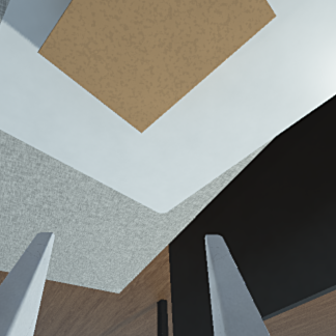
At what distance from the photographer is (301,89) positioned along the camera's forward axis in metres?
0.452

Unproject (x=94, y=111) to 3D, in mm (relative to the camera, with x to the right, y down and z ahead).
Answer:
(-122, -93, 457)

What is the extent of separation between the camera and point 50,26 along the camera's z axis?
14.43 inches

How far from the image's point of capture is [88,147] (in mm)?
508

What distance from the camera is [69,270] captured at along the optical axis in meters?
0.835

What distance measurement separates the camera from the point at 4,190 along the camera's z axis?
57.5cm

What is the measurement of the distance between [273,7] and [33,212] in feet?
1.976

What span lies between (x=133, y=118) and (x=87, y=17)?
12.2 cm

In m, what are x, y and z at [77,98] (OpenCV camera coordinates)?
(-0.146, -0.111, 0.439)

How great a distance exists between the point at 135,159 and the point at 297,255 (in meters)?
0.435

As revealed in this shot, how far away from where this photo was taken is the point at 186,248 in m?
1.092

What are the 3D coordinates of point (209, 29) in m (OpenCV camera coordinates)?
(0.041, -0.139, 0.289)

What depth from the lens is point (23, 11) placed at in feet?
1.158

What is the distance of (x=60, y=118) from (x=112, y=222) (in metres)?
0.304

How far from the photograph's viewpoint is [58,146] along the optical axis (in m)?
0.502

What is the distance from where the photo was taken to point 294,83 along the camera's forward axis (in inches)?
17.50

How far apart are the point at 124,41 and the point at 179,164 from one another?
29.3 centimetres

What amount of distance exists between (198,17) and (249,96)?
0.665 ft
